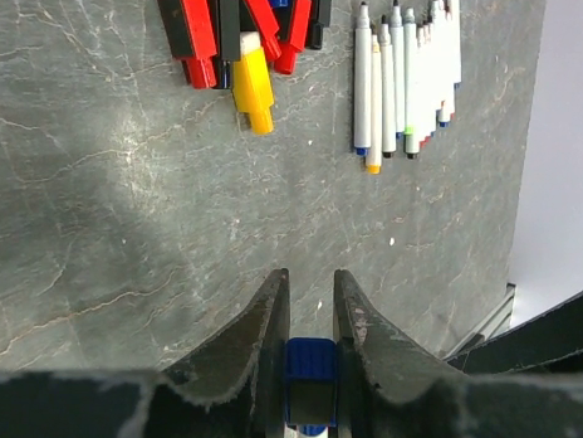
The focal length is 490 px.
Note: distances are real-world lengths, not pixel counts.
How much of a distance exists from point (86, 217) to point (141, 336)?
52 millimetres

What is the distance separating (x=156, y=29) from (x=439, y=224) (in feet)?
1.103

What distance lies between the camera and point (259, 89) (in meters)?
0.200

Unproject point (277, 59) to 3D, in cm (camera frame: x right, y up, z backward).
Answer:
(-0.6, 7.0, -21.4)

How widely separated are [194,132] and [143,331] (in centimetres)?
7.7

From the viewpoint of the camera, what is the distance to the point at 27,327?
0.494 feet

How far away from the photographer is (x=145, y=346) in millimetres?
188

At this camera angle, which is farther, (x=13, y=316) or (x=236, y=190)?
(x=236, y=190)

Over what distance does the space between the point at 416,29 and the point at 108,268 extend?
0.868ft

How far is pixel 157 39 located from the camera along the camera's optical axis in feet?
0.559

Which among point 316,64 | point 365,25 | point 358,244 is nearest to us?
point 316,64

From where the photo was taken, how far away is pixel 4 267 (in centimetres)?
14.2

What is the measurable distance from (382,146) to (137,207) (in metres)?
0.183

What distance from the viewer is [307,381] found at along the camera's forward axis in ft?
0.363

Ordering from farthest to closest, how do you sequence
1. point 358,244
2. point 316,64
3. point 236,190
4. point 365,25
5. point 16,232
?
1. point 358,244
2. point 365,25
3. point 316,64
4. point 236,190
5. point 16,232

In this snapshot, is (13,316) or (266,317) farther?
(13,316)

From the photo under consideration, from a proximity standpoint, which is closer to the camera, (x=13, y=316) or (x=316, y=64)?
(x=13, y=316)

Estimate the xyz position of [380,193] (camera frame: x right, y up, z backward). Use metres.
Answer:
(0.061, 0.018, -0.332)

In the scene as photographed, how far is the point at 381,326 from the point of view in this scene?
0.095 meters

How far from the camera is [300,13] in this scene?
0.212m

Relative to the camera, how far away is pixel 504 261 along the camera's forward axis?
28.33 inches

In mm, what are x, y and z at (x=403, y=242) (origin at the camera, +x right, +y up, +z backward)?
(88, -18, -380)

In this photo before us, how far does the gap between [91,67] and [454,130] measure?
1.160ft
